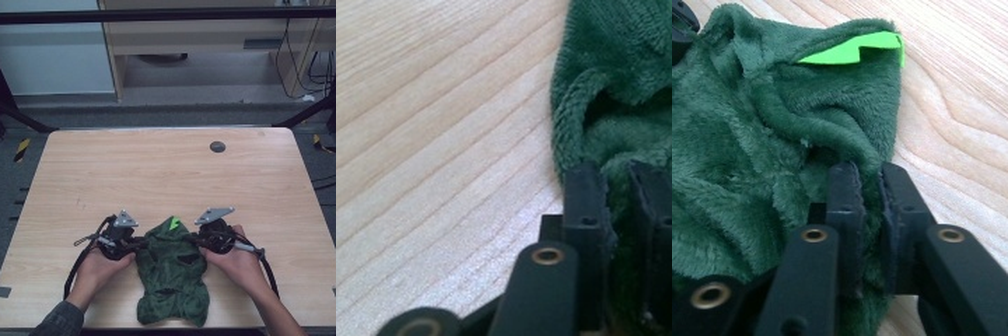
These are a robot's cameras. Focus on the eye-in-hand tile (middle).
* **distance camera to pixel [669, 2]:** 11 cm
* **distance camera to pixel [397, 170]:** 12 cm
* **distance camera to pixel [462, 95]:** 13 cm
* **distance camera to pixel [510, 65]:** 13 cm
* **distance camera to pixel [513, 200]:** 11 cm
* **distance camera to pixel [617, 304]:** 8 cm
